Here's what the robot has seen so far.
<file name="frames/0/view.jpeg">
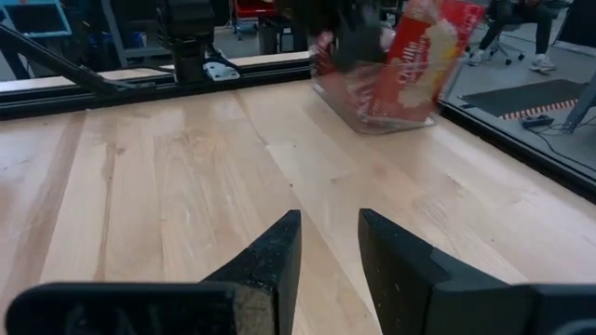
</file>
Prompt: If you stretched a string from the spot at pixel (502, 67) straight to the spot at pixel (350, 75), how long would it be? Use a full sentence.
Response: The real-world distance between the spot at pixel (502, 67) and the spot at pixel (350, 75) is approximately 3.912m.

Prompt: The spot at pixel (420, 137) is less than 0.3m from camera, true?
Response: No

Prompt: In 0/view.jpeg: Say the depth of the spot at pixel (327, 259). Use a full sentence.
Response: Measured from the camera, the spot at pixel (327, 259) is 0.265m away.

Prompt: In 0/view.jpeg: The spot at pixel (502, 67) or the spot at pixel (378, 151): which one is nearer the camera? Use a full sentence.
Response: Between the spot at pixel (378, 151) and the spot at pixel (502, 67), the nearer to the camera turns out to be the spot at pixel (378, 151).

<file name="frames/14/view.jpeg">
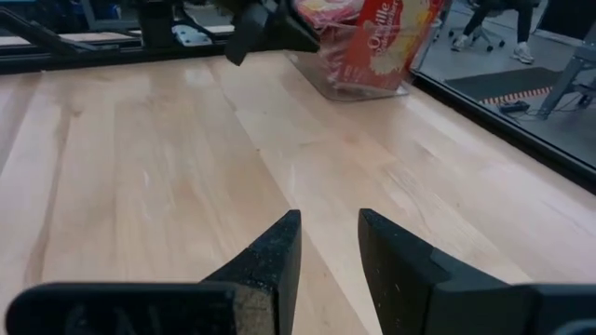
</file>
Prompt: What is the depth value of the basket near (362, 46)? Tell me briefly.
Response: Measured from the camera, the basket near (362, 46) is 0.378m away.

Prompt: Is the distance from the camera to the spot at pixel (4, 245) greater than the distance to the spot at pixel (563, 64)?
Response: No

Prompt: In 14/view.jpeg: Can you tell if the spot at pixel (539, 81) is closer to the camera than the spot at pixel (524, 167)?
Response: No

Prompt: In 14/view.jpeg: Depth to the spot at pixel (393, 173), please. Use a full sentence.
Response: The image puts the spot at pixel (393, 173) at a depth of 0.316m.

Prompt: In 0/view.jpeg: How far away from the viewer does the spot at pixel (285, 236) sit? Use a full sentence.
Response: Seen from the camera, the spot at pixel (285, 236) lies at a depth of 0.081m.

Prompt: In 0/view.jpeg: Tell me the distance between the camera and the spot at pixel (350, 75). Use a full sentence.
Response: The spot at pixel (350, 75) appears at a camera distance of 0.413m.

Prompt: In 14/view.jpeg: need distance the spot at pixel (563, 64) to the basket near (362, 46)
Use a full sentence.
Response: In the real scene, the spot at pixel (563, 64) and the basket near (362, 46) are separated by 4.257m, point to point.

